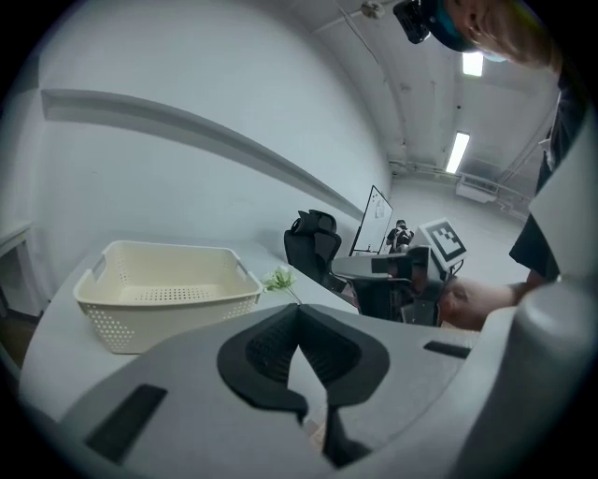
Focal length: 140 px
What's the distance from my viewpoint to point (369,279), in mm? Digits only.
168
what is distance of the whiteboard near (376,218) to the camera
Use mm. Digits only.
2018
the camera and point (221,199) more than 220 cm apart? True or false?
False.
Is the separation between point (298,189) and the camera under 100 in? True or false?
True.
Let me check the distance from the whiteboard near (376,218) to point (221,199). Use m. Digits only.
2.061
